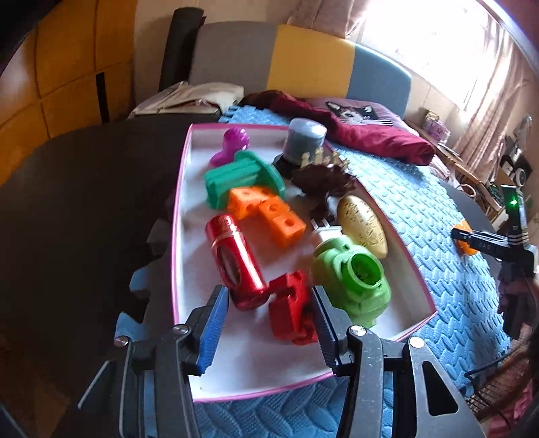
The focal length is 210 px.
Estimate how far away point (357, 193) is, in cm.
21.4
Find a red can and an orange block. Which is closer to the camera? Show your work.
Red can: at (232, 254), depth ~ 12.5 cm
Orange block: at (244, 199), depth ~ 16.2 cm
Comparison: 12.5 < 16.2
Closer: red can
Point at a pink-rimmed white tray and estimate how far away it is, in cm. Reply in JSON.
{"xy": [253, 364], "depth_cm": 11.1}
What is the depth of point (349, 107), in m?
0.685
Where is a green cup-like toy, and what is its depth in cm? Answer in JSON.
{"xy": [350, 274], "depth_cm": 11.6}
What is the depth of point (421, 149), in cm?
34.8
